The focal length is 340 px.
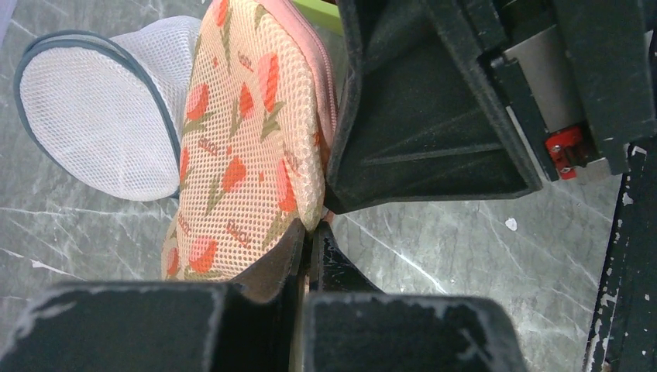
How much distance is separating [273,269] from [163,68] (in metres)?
0.270

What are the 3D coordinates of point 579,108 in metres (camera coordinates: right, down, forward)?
(0.056, -0.018, 0.074)

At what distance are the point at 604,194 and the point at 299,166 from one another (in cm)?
27.8

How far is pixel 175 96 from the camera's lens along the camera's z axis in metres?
0.270

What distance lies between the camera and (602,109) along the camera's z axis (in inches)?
2.61

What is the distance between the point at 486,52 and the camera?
0.067 m

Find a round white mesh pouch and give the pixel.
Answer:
[101,116]

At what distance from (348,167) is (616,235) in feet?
0.893

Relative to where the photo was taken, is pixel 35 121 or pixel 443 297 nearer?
pixel 443 297

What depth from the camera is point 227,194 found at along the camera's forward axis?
195 millimetres

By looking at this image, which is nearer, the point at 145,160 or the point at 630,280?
the point at 630,280

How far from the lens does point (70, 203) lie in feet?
1.236

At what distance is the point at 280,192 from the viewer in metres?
0.163

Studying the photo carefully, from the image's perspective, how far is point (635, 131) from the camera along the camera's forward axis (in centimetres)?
6.9

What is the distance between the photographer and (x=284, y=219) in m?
0.161

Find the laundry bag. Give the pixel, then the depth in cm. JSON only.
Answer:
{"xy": [241, 139], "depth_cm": 19.1}

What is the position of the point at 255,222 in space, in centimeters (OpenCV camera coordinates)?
(-3.8, 1.8, 17.7)

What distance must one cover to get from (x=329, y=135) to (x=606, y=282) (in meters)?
0.277

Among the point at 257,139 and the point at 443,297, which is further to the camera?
the point at 257,139
